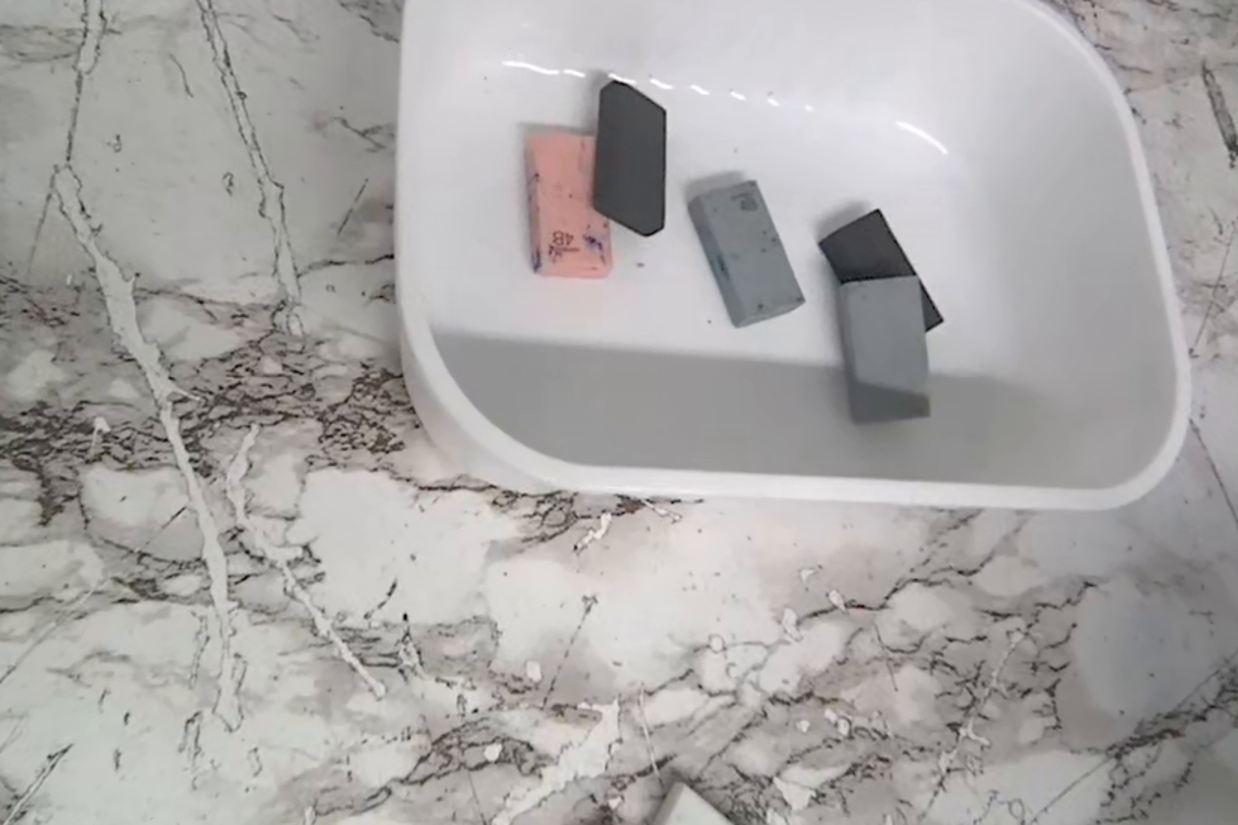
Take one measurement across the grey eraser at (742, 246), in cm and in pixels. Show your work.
True size: about 4.3 cm
Opposite edges: (720, 188), (770, 317)
Size in the image = sqrt((770 - 720)^2 + (317 - 188)^2) = 138 px
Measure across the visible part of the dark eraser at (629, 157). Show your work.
True size: about 4.4 cm
Opposite edges: (628, 227), (632, 87)
Size in the image = sqrt((632 - 628)^2 + (227 - 87)^2) = 140 px
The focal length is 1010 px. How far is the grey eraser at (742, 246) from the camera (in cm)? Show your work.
Depth = focal length * true size / size in the image = 1010 * 4.3 / 138 = 31.5 cm
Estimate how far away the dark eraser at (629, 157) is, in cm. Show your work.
Depth = focal length * true size / size in the image = 1010 * 4.4 / 140 = 31.7 cm
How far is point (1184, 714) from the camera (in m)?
0.34
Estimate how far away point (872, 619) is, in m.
0.32
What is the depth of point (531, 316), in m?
0.31
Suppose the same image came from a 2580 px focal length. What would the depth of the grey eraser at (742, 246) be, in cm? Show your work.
Depth = focal length * true size / size in the image = 2580 * 4.3 / 138 = 80.4 cm
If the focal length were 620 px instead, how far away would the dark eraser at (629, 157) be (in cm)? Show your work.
Depth = focal length * true size / size in the image = 620 * 4.4 / 140 = 19.5 cm
